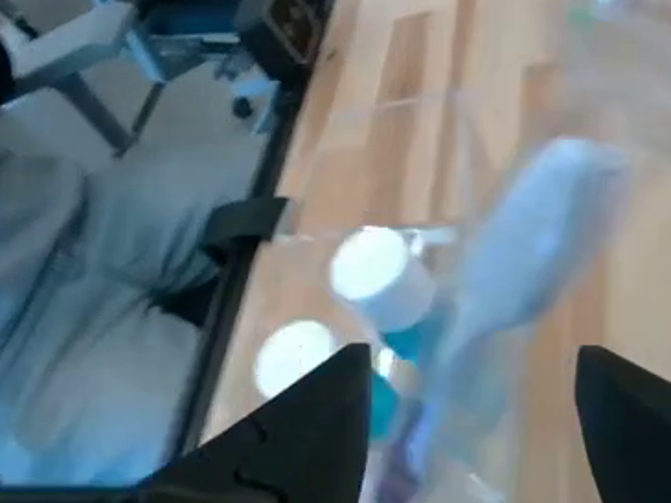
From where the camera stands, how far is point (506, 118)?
0.298 metres

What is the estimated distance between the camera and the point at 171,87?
235.0 centimetres

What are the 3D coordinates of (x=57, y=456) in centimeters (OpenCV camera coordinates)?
(-26.2, 19.6, 60.3)

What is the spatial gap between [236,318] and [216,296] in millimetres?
24

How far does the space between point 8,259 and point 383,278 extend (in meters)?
0.646

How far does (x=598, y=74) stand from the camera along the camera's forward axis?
28.5 centimetres

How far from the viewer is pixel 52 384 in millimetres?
639

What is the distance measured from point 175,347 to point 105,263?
0.162m

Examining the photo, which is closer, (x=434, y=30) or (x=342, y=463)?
(x=342, y=463)

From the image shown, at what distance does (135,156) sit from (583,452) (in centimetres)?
77.2

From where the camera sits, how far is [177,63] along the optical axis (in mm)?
1492

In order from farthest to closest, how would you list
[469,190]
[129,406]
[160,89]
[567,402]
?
[160,89] > [129,406] > [469,190] > [567,402]

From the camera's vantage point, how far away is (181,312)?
2.556ft

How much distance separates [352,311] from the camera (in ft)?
0.907

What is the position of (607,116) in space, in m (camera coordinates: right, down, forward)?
(0.128, -0.064, 0.267)

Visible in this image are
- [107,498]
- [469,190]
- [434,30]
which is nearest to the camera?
[107,498]

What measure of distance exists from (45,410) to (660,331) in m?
0.596

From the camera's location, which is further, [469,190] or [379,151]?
[379,151]

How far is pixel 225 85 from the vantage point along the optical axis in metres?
2.186

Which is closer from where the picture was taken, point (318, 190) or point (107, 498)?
point (107, 498)

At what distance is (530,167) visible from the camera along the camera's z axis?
27.2 cm

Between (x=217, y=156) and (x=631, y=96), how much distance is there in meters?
0.615

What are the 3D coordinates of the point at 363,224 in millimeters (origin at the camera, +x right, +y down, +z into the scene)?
(15, -13, 305)
